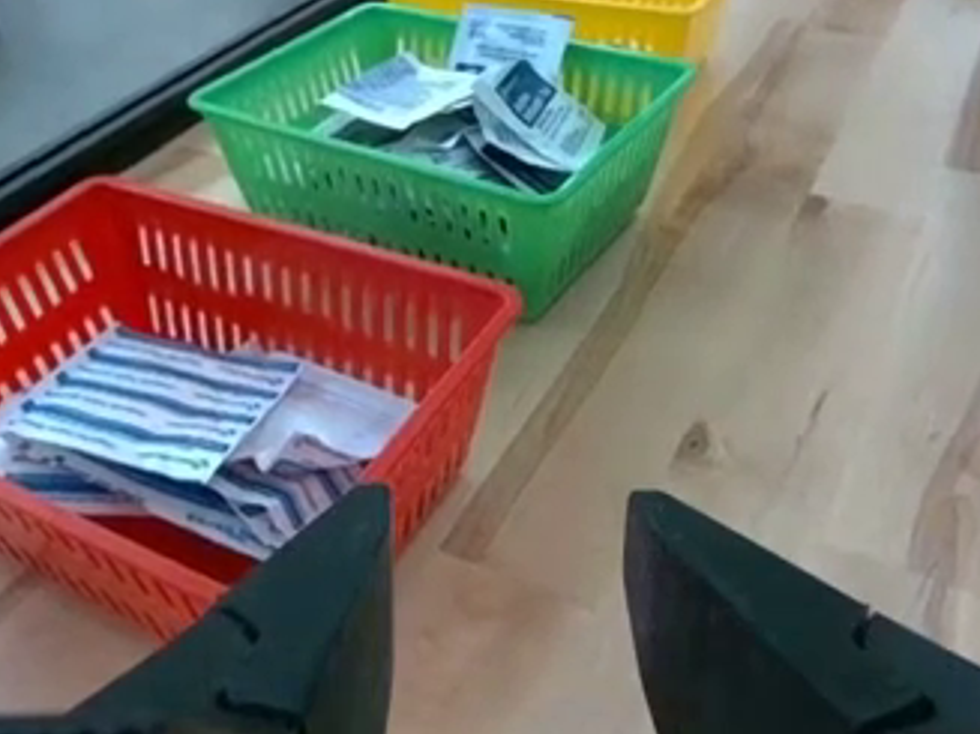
the red basket @ [130, 256] fingertip range: 0.232 m
end effector to the green basket @ [382, 199] axial: 0.230 m
the green basket @ [382, 199] lateral side: Left
